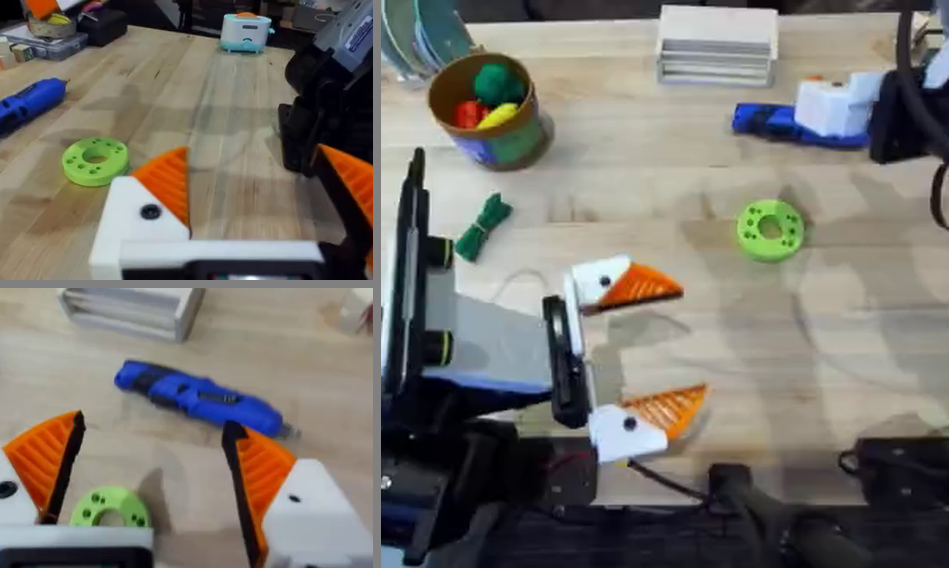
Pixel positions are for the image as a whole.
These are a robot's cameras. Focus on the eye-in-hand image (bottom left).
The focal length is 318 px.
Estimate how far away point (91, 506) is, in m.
0.345
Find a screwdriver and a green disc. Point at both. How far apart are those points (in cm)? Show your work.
Screwdriver: pixel (200, 401), depth ≈ 35.9 cm
Green disc: pixel (110, 506), depth ≈ 34.3 cm
Difference in the image plane ≈ 15.2 cm
Depth difference = 35.9 − 34.3 = 1.6 cm
Total distance = √(difference in the image plane² + depth difference²) = √(15.2² + 1.6²) = 15.3 cm
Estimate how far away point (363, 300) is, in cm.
37.2
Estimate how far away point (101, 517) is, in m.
0.357
